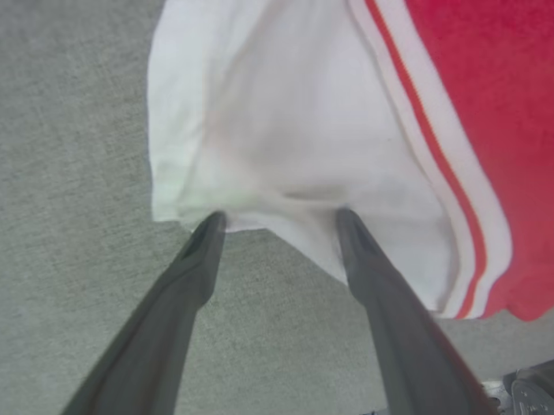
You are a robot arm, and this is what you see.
Query: How much is the distance from point 334,240 to point 287,306?
A. 36 mm
B. 57 mm
Result: A.
Query: Camera-to-point 160,168 range?
A. 105 mm
B. 49 mm
Result: A.
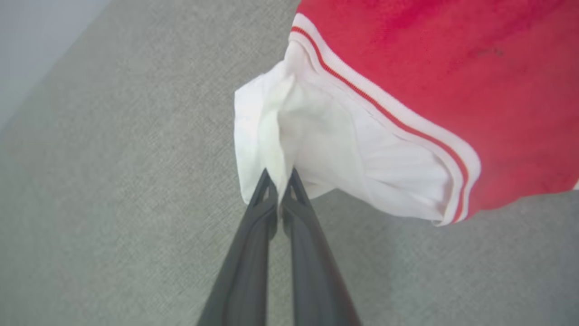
Query: How much is the distance from point 456,288 to point 57,58?
A. 439 mm
B. 275 mm
Result: A.
Query: Camera-to-point 168,61 range?
A. 753 mm
B. 1493 mm
C. 379 mm
D. 191 mm
Result: D.
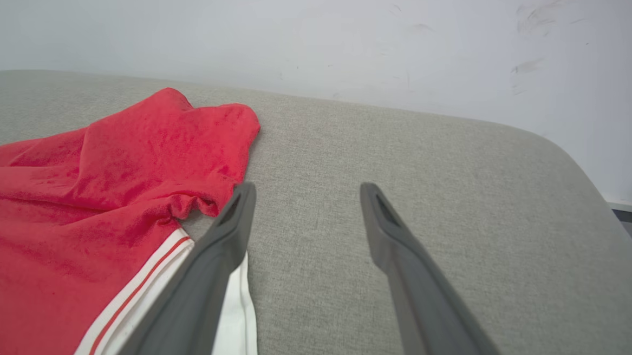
Query: How much is the distance from point 422,330 to point 552,133?
A. 704 mm
B. 376 mm
C. 1316 mm
D. 2460 mm
Result: A.
Query: Camera-to-point 422,330 range?
A. 62 mm
B. 129 mm
Result: A.
